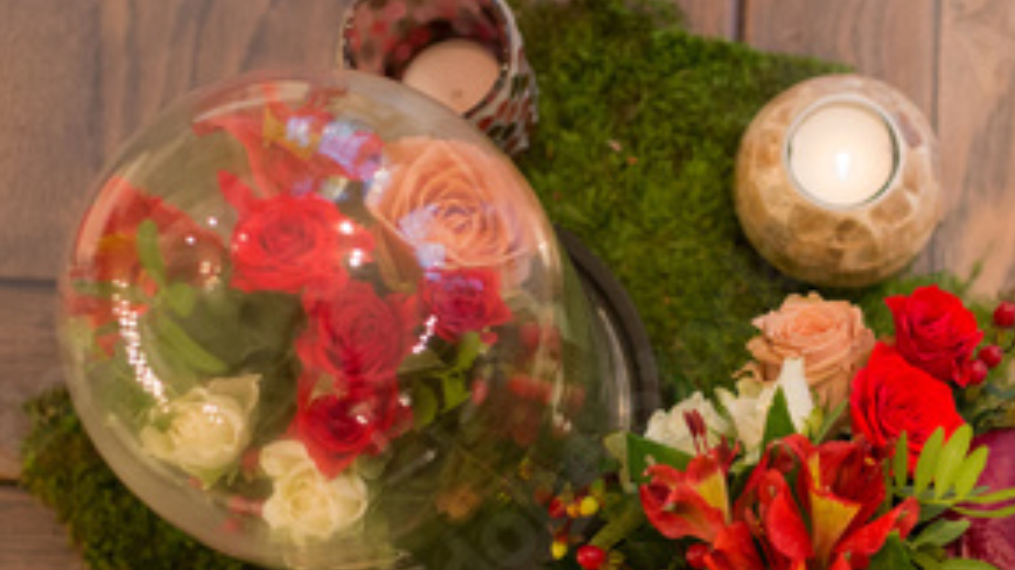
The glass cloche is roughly 18.7 cm across.
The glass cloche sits 46.4 cm from the camera.
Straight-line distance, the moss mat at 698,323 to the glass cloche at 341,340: 21.0 cm.
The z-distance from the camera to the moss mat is 63.6 cm.
